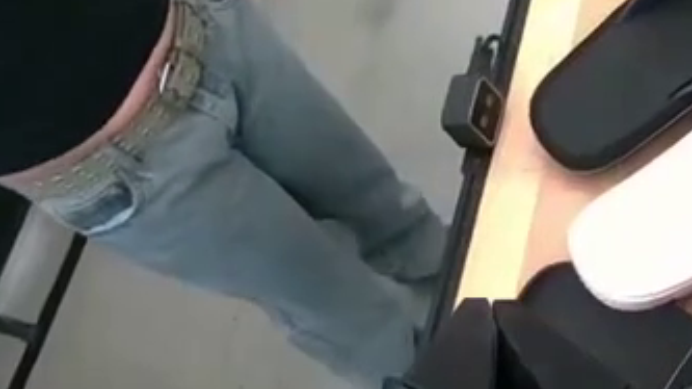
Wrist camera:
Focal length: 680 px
Question: Is it the surface at 449,373 or the surface at 30,23 that's closer to the camera?
Answer: surface at 449,373

Question: Is it the surface at 198,373 or the surface at 235,221 that's closer to the camera?
Answer: surface at 235,221

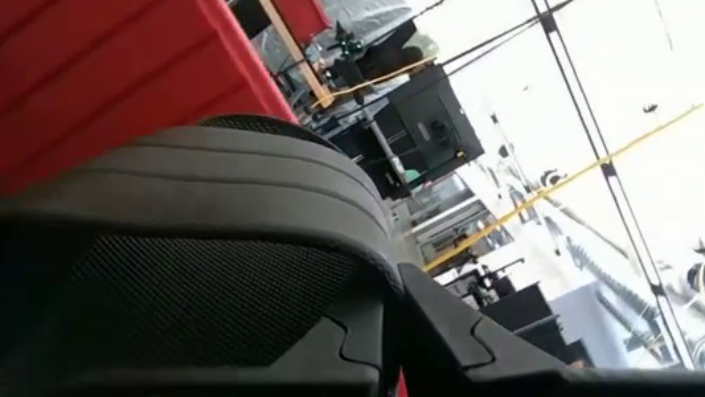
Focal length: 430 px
Question: Is it the surface at 158,86 or the surface at 459,134 that's closer to the camera?
Answer: surface at 158,86

Question: Is it the red wall located at 66,57 or the surface at 385,257 that's closer to the camera?
Answer: surface at 385,257

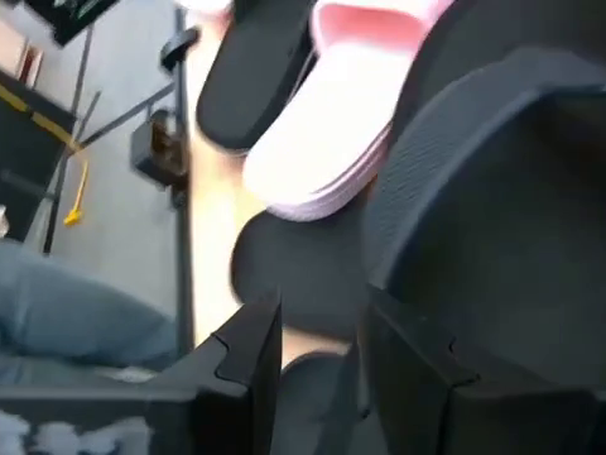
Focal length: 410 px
Question: Is it the surface at 94,229 or the surface at 139,147 that's closer to the camera?
Answer: surface at 139,147

Question: Is it the surface at 215,187 or the surface at 534,334 that's closer to the camera?
Answer: surface at 534,334

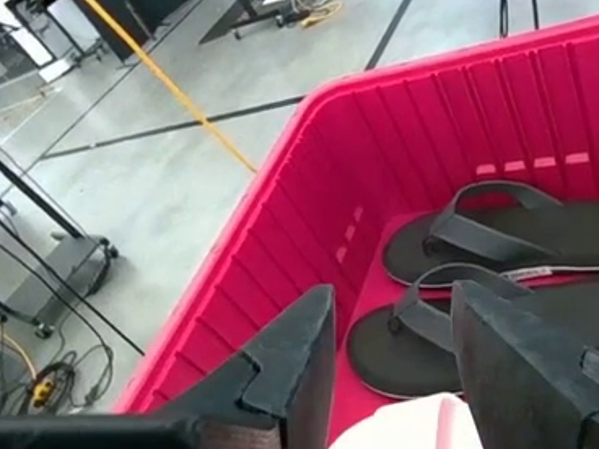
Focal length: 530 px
Question: Is it the surface at 124,161 or the pale pink slide located at 409,446 that's closer to the camera?
Answer: pale pink slide located at 409,446

Question: Is it the surface at 318,64 or the surface at 306,5 that's closer to the camera?
Answer: surface at 318,64

